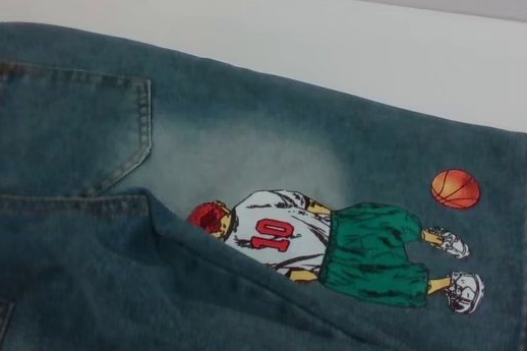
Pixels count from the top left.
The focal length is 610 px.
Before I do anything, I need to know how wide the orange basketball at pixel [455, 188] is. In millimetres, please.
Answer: Close to 27 millimetres.
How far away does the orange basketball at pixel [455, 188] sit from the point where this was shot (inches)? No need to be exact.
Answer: Around 14 inches.
